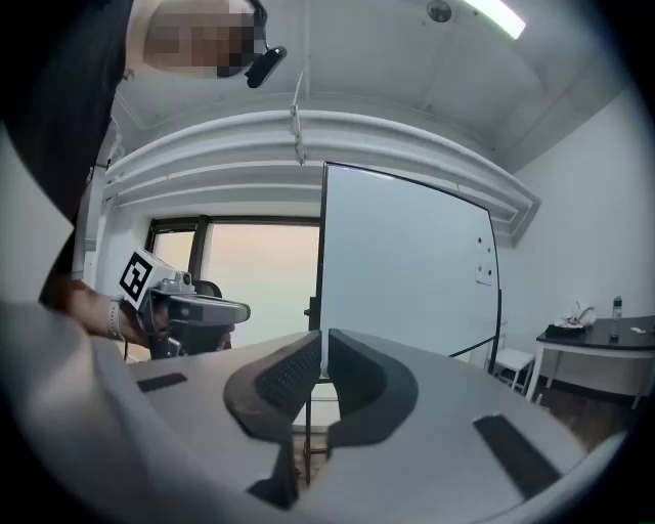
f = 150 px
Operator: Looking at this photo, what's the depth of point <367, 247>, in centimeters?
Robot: 60.4 cm.
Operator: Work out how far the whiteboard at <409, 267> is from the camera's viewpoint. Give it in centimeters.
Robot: 62.3 cm.
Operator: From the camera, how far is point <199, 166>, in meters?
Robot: 0.892 m.
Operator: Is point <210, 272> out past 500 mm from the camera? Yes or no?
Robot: Yes.
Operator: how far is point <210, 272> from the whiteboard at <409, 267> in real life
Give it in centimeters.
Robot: 167.9 cm.
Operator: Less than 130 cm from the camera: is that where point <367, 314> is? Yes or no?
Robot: Yes.
